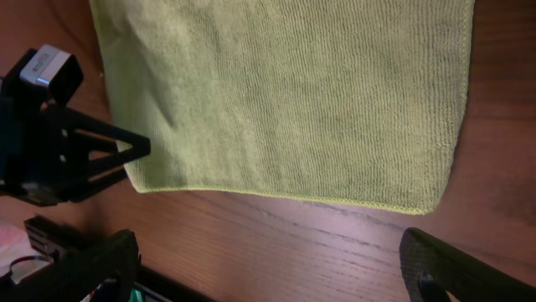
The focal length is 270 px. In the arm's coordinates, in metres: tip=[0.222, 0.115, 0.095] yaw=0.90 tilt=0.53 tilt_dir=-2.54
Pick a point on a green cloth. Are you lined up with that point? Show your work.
Green cloth: at (293, 97)
Going straight down, the gripper lands at: (343, 163)
Error right in the image: about -0.038 m
Error up in the image: about 0.043 m
Image right, in the arm's axes = (cos(yaw), sin(yaw)) = (cos(0.90), sin(0.90)) = (0.622, 0.783)
Image up, in the arm's axes = (-sin(yaw), cos(yaw)) = (-0.783, 0.622)
Move = error right * image right + error up * image up = -0.038 * (0.622, 0.783) + 0.043 * (-0.783, 0.622) = (-0.057, -0.003) m
Target = tip + move = (0.222, 0.115) + (-0.057, -0.003) = (0.165, 0.112) m
Distance to move = sqrt((-0.057)^2 + (-0.003)^2) = 0.057 m
Lined up (within 0.02 m)? 0.057 >= 0.02, so no
